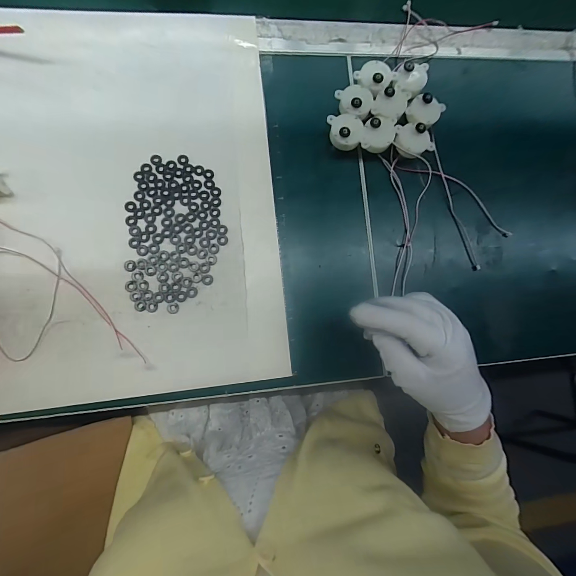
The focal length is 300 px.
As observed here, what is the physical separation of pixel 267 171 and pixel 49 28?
24.6 cm

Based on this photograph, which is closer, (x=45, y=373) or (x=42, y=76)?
(x=45, y=373)

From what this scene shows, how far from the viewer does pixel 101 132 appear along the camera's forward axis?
0.957 feet

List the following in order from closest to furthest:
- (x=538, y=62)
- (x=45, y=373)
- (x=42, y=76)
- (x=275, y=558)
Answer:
(x=275, y=558) < (x=45, y=373) < (x=42, y=76) < (x=538, y=62)

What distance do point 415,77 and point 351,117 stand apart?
8.2cm

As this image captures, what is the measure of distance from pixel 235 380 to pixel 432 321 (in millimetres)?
180

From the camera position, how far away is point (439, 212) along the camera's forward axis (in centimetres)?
31.4

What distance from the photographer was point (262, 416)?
32.2cm

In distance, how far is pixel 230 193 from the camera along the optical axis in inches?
11.67

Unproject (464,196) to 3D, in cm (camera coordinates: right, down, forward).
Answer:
(19.5, -10.1, 32.9)

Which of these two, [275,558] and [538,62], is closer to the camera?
[275,558]

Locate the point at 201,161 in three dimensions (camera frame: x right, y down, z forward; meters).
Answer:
(-0.086, -0.126, 0.296)

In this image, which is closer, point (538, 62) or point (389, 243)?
point (389, 243)

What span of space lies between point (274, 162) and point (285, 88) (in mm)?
87

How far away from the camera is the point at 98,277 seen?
27.4 centimetres

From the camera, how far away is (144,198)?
0.285m

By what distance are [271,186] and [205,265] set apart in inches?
4.09

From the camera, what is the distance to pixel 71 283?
26.7cm

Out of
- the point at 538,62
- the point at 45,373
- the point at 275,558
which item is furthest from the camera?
the point at 538,62

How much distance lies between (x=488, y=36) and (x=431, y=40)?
0.070 meters

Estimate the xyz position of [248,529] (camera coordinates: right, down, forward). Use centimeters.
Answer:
(-2.8, 16.8, 20.6)

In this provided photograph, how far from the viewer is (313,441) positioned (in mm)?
294

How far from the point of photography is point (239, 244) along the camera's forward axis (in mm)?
292
